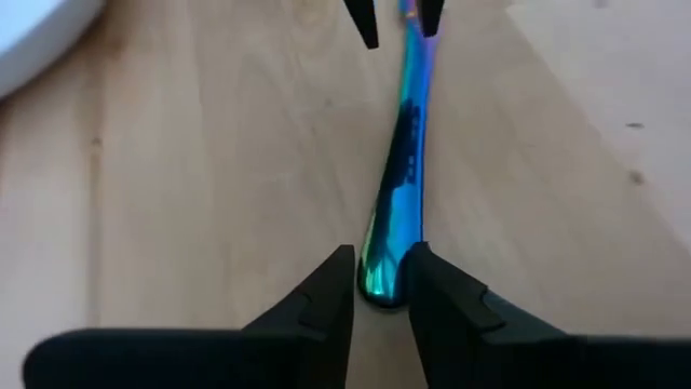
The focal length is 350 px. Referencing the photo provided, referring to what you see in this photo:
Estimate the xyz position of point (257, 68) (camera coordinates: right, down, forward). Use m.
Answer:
(-0.028, -0.040, 0.110)

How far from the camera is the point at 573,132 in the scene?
0.090 metres

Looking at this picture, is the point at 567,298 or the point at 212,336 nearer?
the point at 212,336

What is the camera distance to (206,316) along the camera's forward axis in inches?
3.38

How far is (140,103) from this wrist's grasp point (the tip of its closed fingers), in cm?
9.0

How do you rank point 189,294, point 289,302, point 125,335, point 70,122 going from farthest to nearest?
point 70,122
point 189,294
point 289,302
point 125,335

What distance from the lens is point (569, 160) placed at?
0.289 feet

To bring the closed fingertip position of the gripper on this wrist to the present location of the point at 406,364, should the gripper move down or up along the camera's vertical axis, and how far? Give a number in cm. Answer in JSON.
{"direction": "down", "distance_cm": 1.9}

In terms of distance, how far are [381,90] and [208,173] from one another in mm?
55

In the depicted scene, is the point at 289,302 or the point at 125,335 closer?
the point at 125,335

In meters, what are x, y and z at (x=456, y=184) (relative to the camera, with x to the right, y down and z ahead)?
(0.028, -0.003, 0.089)

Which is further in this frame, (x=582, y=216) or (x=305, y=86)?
(x=305, y=86)

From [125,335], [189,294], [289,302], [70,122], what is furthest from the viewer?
[70,122]

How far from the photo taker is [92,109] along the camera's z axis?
113mm

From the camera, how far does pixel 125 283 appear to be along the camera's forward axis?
3.60 inches

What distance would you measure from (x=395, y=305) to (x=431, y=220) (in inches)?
0.88

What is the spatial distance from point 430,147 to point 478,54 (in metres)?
0.033

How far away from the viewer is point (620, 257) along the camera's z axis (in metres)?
0.079

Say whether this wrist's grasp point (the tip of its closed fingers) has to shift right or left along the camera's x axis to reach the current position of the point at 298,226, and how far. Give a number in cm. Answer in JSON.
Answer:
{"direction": "left", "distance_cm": 2.3}

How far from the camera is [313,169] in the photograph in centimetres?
9.6

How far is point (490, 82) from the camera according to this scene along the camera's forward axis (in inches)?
3.81

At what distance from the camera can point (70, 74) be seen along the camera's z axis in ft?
0.395

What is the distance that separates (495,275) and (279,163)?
0.204 feet

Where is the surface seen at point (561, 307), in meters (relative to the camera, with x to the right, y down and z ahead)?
(0.048, 0.025, 0.077)

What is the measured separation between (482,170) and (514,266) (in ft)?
0.081

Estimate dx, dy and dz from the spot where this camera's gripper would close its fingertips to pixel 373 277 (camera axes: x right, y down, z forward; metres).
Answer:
(-0.005, 0.000, -0.028)

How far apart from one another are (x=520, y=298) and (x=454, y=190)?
0.029 meters
